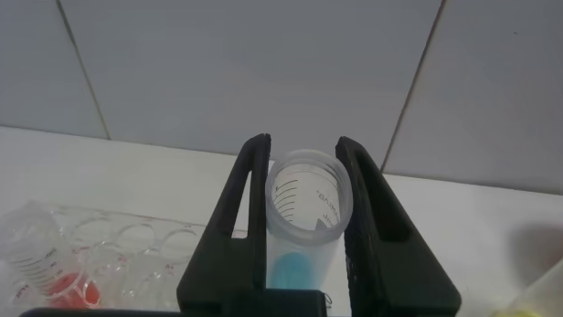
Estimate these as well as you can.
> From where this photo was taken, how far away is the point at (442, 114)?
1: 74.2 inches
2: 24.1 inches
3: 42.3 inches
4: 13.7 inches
4: 13.7 inches
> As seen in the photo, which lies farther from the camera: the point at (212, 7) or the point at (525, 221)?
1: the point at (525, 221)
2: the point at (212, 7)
1: the point at (525, 221)
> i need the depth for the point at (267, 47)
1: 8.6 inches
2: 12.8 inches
2: 12.8 inches
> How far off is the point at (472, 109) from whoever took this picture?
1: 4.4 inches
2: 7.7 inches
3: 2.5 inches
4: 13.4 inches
4: 13.4 inches
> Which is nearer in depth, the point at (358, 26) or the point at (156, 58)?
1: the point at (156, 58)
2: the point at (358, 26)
2: the point at (358, 26)
